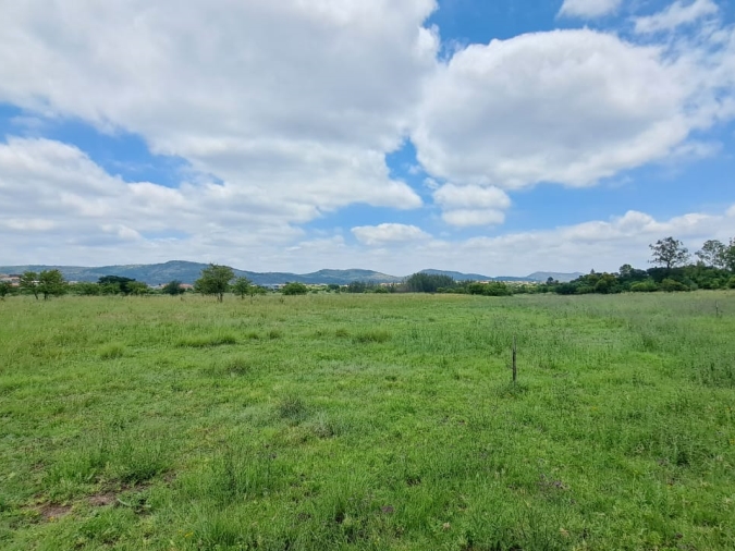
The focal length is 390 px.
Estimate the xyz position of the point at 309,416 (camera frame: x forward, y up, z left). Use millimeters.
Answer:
(6758, -2409, 943)

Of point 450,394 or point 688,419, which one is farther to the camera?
point 450,394

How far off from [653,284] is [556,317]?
4901 centimetres

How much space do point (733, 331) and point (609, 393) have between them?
11.2 meters

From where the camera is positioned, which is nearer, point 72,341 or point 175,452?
point 175,452

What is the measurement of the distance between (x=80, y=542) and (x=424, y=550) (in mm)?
3101

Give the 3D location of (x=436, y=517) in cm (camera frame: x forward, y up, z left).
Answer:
(379, -238, -69)

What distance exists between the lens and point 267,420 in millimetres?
6607

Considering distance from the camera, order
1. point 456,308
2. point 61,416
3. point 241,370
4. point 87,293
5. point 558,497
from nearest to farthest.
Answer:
point 558,497 < point 61,416 < point 241,370 < point 456,308 < point 87,293

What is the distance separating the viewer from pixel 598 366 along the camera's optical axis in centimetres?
965

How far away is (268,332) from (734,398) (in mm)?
13239

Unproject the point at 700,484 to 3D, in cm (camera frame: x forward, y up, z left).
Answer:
(417, -238, -380)

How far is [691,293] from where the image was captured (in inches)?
1673

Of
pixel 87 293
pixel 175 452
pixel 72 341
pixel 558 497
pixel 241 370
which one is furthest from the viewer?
pixel 87 293

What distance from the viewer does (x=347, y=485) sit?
4.37 metres

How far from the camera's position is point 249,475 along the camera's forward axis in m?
4.53

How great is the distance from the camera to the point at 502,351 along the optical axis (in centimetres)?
1186

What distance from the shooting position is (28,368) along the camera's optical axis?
1005 centimetres

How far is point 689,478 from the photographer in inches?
170

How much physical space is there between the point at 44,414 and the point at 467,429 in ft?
23.5

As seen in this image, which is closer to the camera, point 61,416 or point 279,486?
point 279,486

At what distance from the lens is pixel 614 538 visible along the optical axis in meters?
3.38

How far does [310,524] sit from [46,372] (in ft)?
30.2
